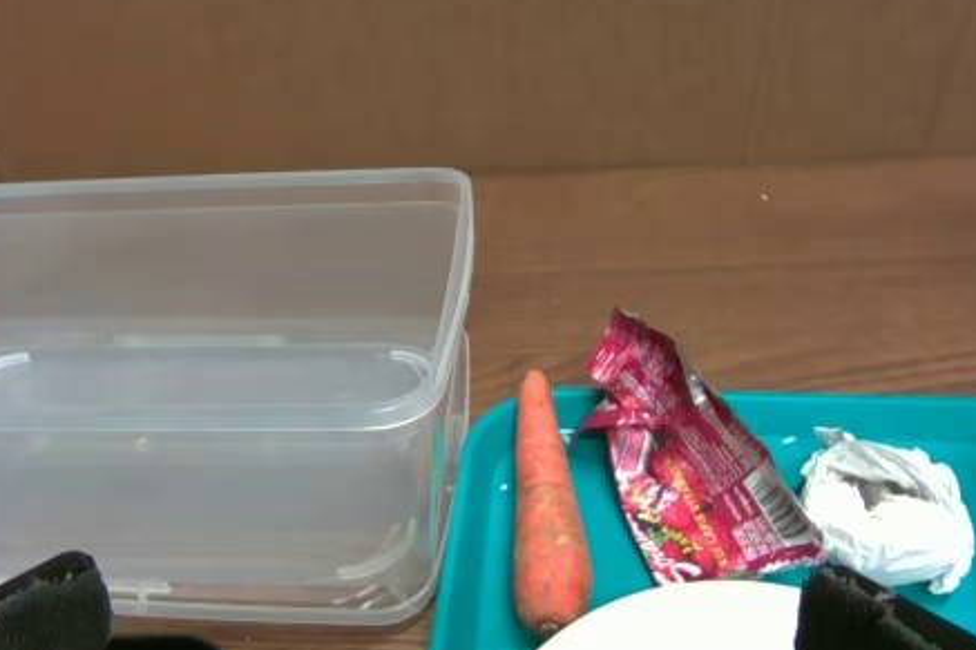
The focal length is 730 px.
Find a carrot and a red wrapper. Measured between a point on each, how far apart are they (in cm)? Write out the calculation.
Carrot: pixel (550, 543), depth ≈ 26.1 cm
Red wrapper: pixel (718, 523), depth ≈ 27.6 cm
Difference in the image plane ≈ 6.6 cm
Depth difference = 27.6 − 26.1 = 1.5 cm
Straight-line distance = √(difference in the image plane² + depth difference²) = √(6.6² + 1.5²) = 6.8 cm
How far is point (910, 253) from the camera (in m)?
0.47
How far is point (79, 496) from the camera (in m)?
0.25
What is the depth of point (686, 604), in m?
0.24
